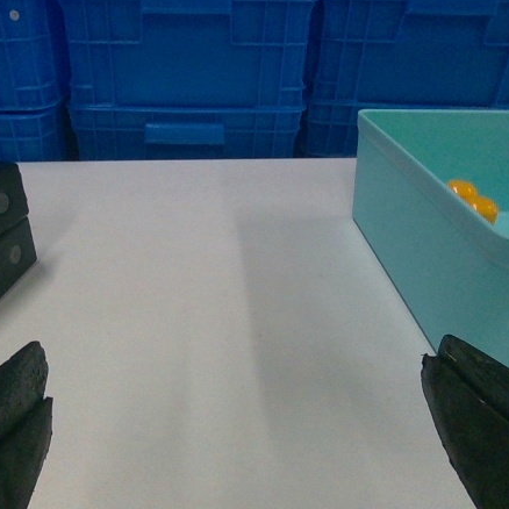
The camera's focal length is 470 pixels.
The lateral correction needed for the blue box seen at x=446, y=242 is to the right.
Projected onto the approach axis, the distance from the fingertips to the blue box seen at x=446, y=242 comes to 15.2 centimeters.
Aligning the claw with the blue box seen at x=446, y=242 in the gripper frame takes 13.0 centimeters to the right and 6.4 centimeters down.
